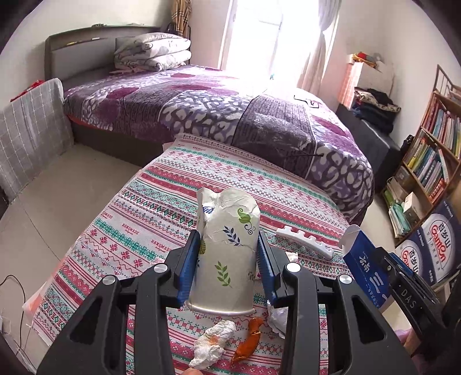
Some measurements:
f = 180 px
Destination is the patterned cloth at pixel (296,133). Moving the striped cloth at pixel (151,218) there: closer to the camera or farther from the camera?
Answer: farther
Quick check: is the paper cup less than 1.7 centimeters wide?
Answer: No
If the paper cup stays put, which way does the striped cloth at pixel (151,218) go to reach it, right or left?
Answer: right
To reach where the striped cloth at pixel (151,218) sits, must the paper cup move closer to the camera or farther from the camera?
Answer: farther
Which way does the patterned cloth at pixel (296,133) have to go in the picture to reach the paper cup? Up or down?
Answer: down
